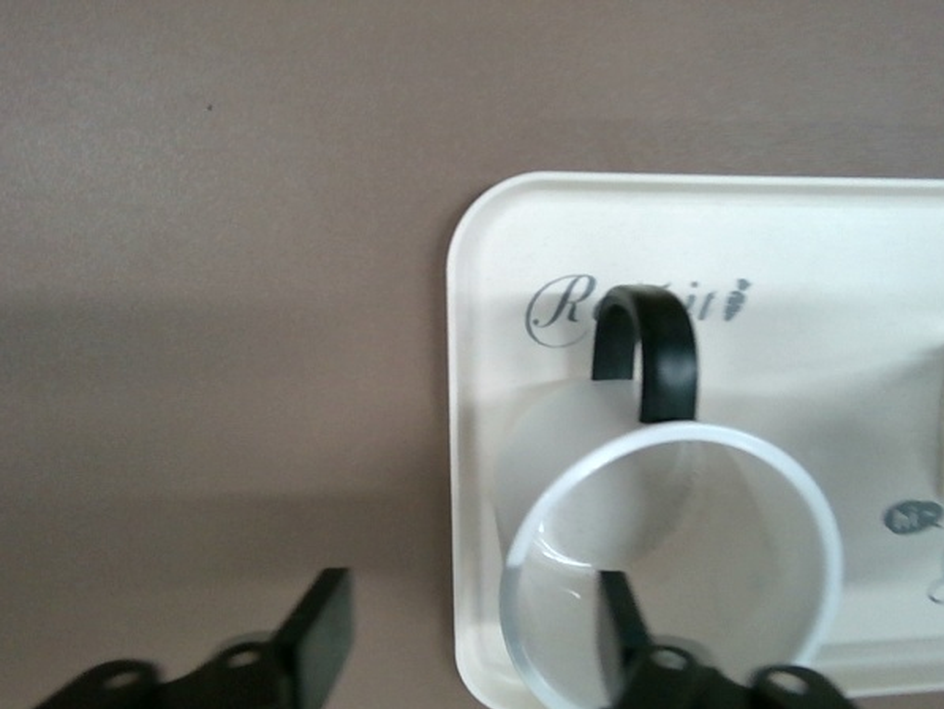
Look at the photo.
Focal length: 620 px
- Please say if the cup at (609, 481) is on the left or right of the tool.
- Right!
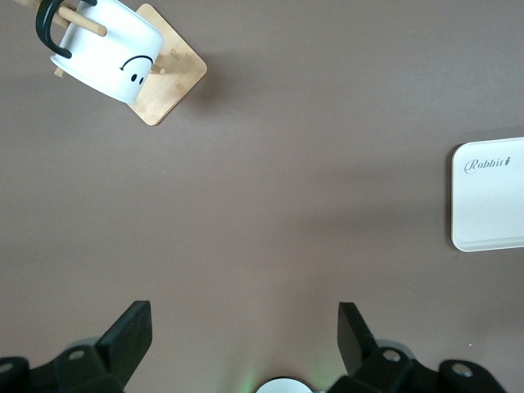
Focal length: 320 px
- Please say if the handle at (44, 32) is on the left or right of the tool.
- Left!
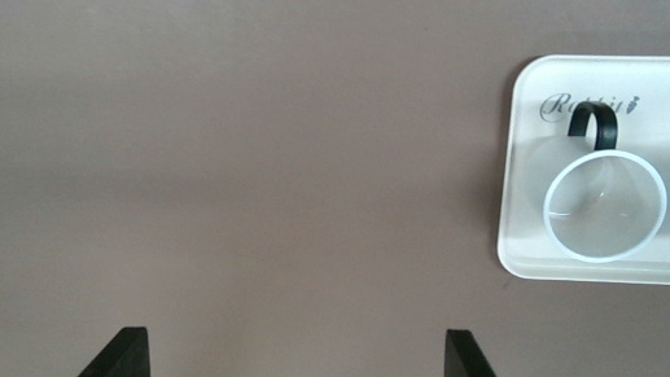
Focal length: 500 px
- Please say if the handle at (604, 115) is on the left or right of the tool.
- Right!
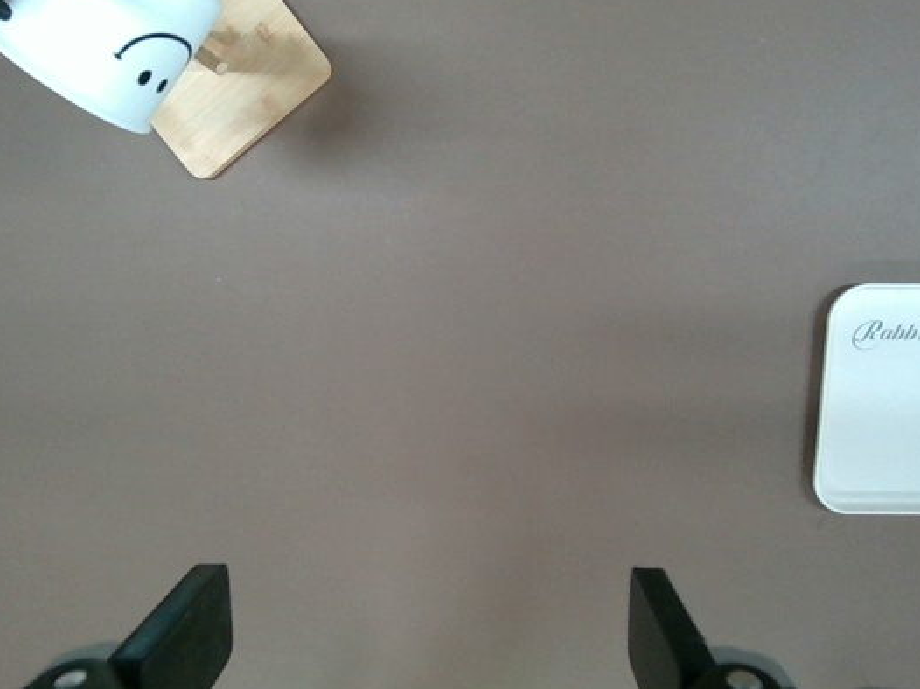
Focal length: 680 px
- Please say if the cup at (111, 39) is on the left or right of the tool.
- Left!
